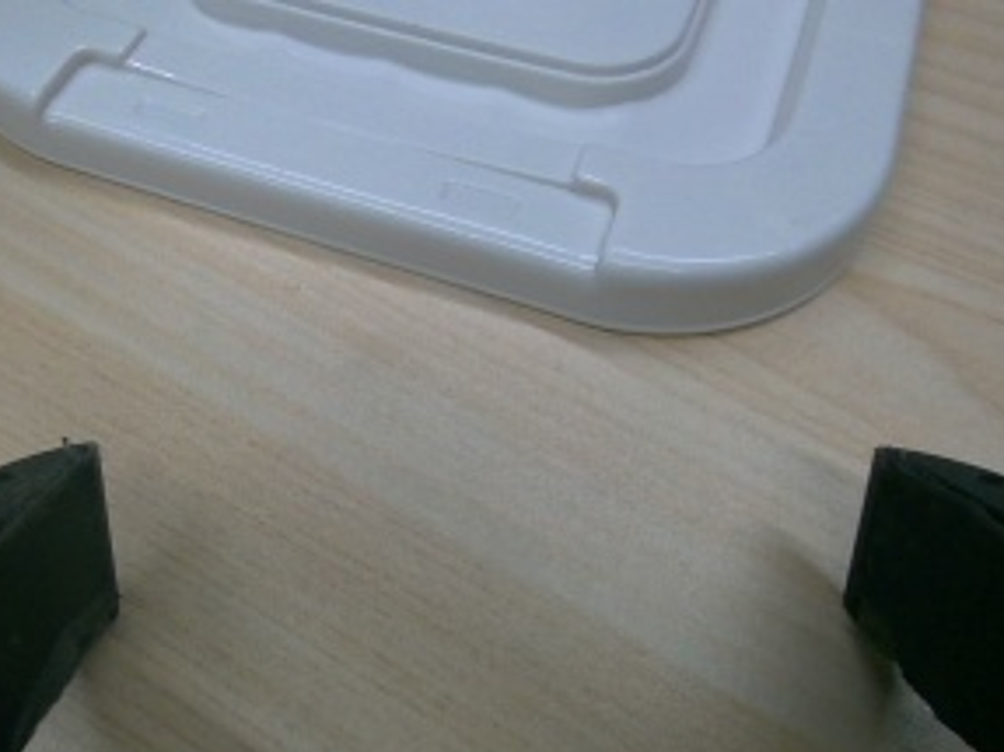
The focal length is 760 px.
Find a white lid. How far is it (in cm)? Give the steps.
Location: (460, 124)
Opposite edges: (78, 167), (890, 167)
Span in pixels = 890 - 78 = 812 px
Actual span: about 12.9 cm
Distance from the camera = focal length * actual span / span in pixels = 760 * 12.9 / 812 = 12.1 cm
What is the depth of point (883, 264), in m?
0.12
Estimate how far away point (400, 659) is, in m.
0.09
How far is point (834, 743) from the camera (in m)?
0.09
